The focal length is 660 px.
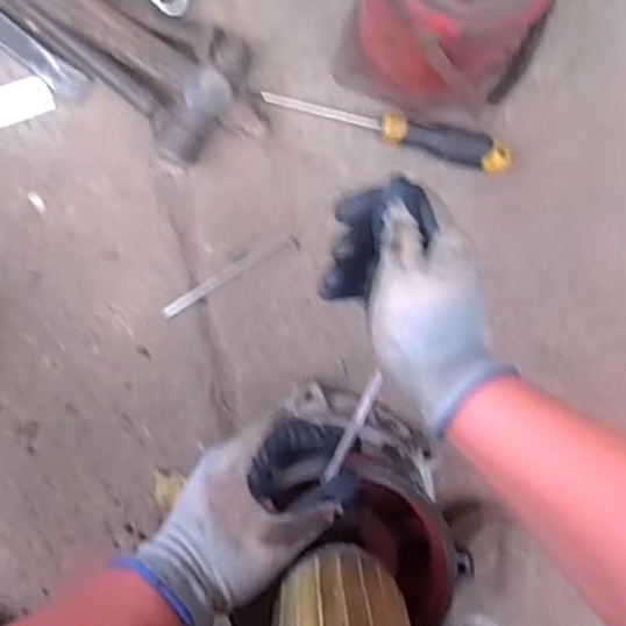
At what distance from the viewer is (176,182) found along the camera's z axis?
0.616m

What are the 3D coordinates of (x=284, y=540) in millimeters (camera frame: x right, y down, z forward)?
(-18, 144, 416)

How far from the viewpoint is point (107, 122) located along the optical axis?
61.1 cm

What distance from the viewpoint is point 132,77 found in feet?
1.937

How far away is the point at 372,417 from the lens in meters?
0.590

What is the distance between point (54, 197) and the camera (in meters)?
0.629

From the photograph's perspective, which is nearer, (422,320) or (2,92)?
(422,320)

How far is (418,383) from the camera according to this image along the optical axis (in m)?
0.394

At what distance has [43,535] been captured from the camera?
2.198ft

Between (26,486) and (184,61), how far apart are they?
0.444 metres

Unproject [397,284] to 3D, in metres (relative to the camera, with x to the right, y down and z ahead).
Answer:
(0.051, -0.017, 0.396)

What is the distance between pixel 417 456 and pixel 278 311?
18.7 cm

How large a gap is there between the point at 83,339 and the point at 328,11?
0.383 meters

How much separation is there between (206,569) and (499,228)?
39.8 centimetres

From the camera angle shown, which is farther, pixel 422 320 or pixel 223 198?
pixel 223 198

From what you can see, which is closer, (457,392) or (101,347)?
(457,392)

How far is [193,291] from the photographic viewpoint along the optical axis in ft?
2.052

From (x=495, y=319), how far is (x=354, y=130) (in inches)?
8.71

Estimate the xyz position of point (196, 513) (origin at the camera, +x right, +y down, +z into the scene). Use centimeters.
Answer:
(-7.7, 13.2, 43.2)

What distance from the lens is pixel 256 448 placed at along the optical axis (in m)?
0.446

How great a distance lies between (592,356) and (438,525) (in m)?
0.264
